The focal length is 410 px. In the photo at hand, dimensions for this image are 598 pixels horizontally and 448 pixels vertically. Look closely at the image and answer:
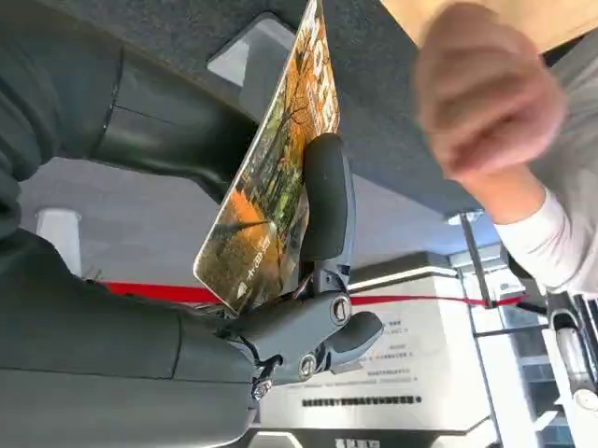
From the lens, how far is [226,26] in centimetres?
136.6

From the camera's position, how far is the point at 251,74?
1.380m

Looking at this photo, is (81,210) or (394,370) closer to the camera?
(81,210)

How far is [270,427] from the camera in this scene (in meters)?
6.032

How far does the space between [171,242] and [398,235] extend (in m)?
2.420

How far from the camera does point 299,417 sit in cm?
580.8

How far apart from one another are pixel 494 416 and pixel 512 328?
3.650 ft

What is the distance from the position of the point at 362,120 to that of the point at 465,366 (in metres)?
4.057

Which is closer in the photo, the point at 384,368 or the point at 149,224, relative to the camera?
the point at 149,224

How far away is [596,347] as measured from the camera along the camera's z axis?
149.1 centimetres

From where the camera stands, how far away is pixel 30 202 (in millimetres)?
2507

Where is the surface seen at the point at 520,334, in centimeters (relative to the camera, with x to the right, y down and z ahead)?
(277.0, 138.5, 500.3)

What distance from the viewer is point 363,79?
1.745 meters

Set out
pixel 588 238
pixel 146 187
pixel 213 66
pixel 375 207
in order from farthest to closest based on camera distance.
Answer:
pixel 375 207 → pixel 146 187 → pixel 213 66 → pixel 588 238

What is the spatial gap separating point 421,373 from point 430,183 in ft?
9.613

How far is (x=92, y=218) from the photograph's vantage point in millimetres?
2927

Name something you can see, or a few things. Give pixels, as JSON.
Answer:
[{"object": "card", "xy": [270, 176]}]

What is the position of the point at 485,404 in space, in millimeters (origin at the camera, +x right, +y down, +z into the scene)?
(2290, 2225, 4913)
